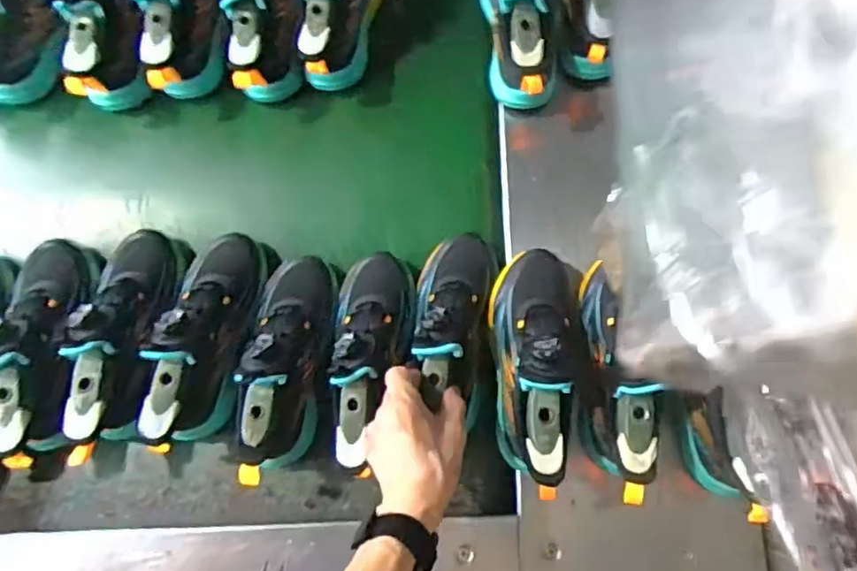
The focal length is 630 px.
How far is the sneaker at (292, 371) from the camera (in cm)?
63.3
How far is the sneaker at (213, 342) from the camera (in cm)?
64.6
